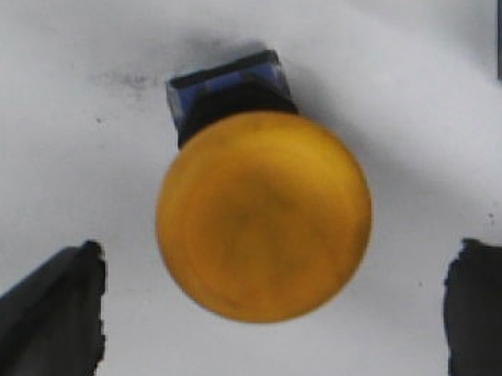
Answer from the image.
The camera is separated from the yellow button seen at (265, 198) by 5 in.
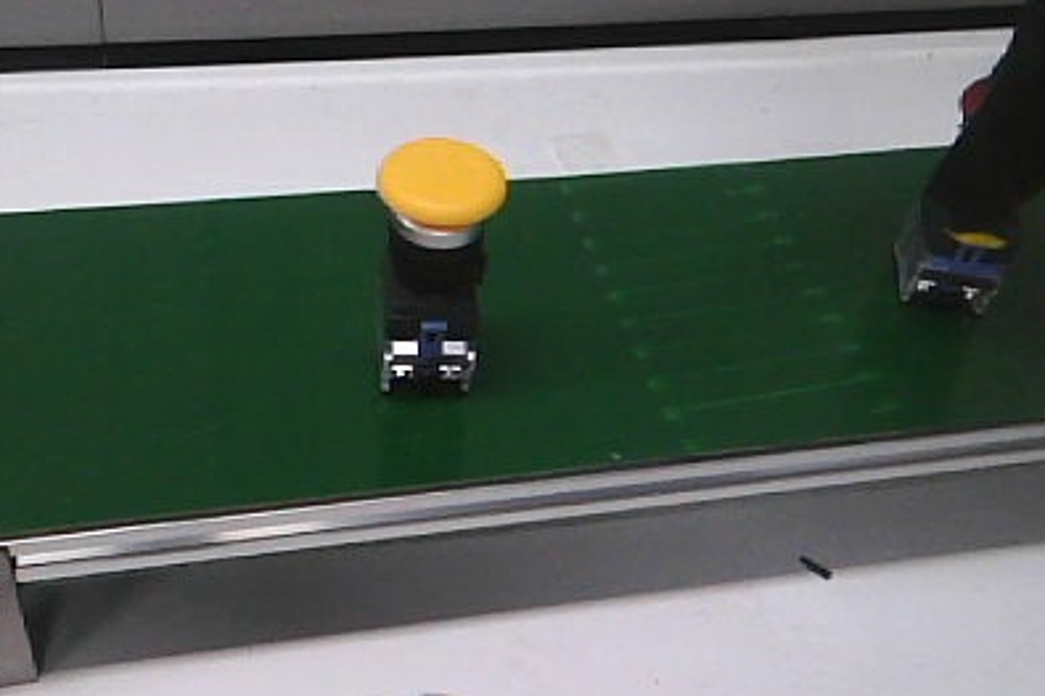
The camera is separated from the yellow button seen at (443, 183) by 14 in.
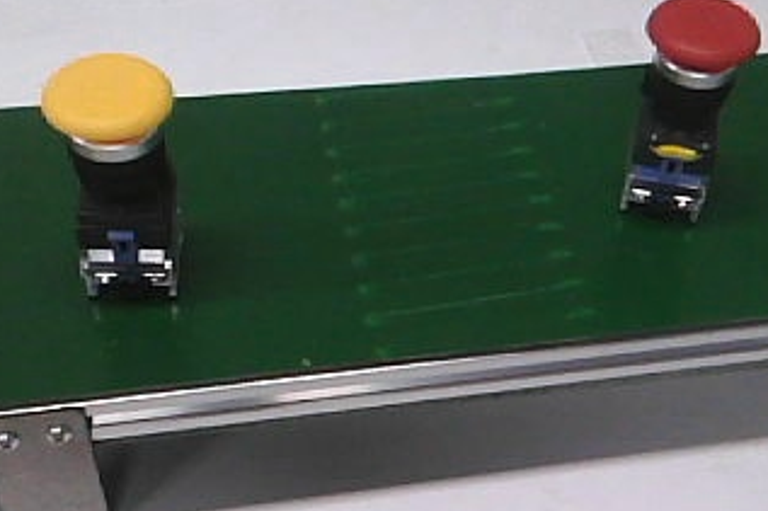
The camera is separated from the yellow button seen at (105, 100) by 14 in.
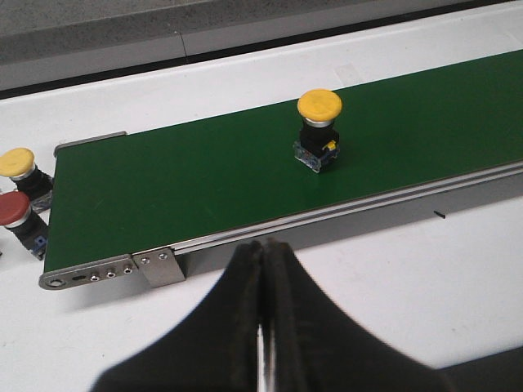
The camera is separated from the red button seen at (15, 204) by 15 in.
